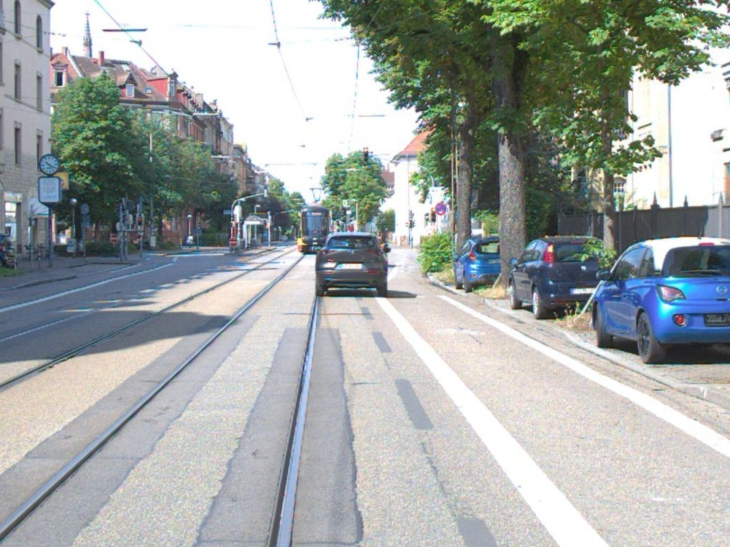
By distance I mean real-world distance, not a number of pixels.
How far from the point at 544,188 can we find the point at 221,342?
1579 inches

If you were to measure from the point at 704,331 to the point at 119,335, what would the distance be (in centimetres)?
875

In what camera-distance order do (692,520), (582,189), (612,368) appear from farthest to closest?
(582,189) > (612,368) > (692,520)

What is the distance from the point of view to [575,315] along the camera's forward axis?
66.3 feet

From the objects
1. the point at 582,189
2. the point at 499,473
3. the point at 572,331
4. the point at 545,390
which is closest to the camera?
the point at 499,473

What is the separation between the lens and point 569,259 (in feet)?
72.6

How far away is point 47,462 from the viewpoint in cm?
786

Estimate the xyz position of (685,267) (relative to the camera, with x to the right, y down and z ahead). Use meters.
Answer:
(3.91, -0.07, 14.43)

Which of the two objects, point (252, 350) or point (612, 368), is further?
point (252, 350)

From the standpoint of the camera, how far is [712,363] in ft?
47.2

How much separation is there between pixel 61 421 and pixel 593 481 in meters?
4.49

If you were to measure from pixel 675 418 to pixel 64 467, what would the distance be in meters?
5.19

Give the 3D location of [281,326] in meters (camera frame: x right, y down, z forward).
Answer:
(-1.37, 0.84, 19.41)

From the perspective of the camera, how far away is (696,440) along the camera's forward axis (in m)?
9.08

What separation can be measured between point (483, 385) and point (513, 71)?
768 inches

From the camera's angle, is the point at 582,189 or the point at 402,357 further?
the point at 582,189

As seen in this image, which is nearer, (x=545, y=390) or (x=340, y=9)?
(x=545, y=390)

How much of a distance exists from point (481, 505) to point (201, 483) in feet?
5.68

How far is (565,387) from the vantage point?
12.0 metres

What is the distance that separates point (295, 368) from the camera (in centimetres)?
1331

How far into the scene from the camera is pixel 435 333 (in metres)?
18.4

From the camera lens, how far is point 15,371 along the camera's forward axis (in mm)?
13229

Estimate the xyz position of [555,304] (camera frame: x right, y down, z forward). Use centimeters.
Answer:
(355, 55, 2202)
